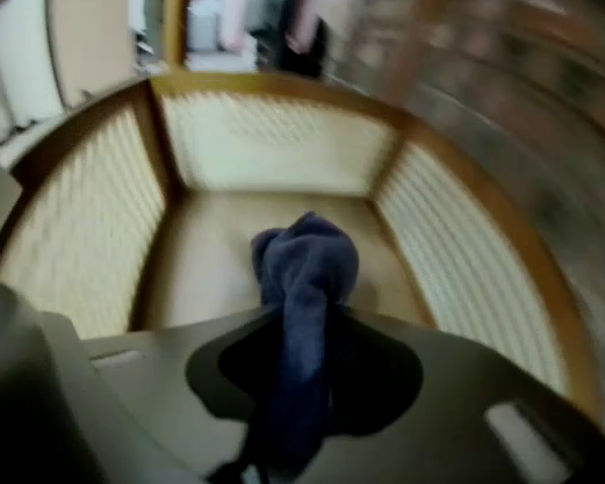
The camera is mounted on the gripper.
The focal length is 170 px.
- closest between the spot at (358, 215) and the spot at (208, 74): the spot at (208, 74)
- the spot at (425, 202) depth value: 166 millimetres
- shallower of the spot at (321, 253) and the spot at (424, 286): the spot at (321, 253)
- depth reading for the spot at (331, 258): 106 millimetres
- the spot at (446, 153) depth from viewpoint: 132 millimetres
